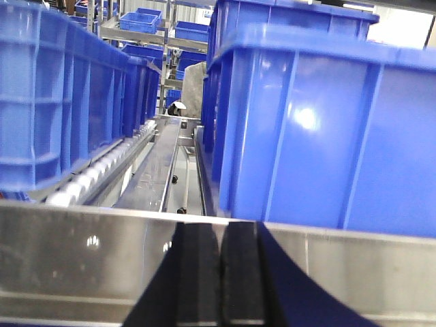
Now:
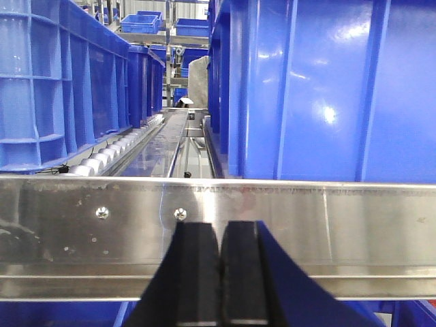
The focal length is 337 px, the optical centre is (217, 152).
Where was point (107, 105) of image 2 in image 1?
[102, 117]
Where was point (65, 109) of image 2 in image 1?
[63, 128]
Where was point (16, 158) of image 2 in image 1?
[10, 176]
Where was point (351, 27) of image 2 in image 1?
[346, 83]
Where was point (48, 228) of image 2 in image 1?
[38, 254]
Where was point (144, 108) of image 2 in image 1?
[137, 118]
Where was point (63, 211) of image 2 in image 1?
[55, 239]
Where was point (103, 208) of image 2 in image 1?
[94, 238]
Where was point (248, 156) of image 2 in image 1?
[239, 195]
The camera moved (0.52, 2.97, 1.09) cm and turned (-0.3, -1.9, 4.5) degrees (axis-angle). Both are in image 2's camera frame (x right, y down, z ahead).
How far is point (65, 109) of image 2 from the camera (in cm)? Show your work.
Same point in image 1: (63, 128)
Lens distortion: small
With the camera's turn undone = (63, 128) rotated by (0.3, 1.9, -4.5) degrees = (75, 138)
Shift in y = 138 - 109 = 29 px
Pixels from centre = 138 - 152 = -14 px
Depth = (focal length * move down - pixels from centre * move ahead) / shift = (337 * 2.97 - (-14) * 1.09) / 29 = (1000.89 - (-15.26)) / 29 = 1016.15 / 29 = 35.0 cm
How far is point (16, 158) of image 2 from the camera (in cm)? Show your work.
Same point in image 1: (10, 176)
Lens distortion: small
With the camera's turn undone = (10, 176) rotated by (0.3, 1.9, -4.5) degrees = (28, 189)
Shift in y = 189 - 158 = 31 px
Pixels from centre = 189 - 152 = 37 px
Depth = (focal length * move down - pixels from centre * move ahead) / shift = (337 * 2.97 - 37 * 1.09) / 31 = (1000.89 - 40.33) / 31 = 960.56 / 31 = 31.0 cm
